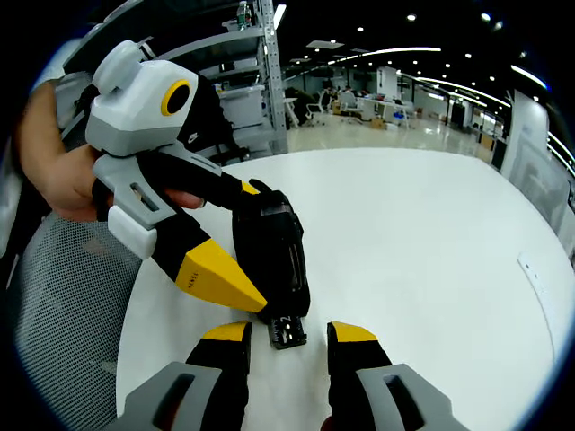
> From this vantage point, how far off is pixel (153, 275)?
I'd estimate 20.5 cm.
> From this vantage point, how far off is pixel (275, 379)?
I'd estimate 11.5 cm.
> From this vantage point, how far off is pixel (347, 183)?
I'd estimate 32.7 cm.
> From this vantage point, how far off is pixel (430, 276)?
I'd estimate 16.7 cm.
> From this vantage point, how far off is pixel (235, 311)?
I'd estimate 16.7 cm.
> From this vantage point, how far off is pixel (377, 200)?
I'd estimate 28.0 cm.
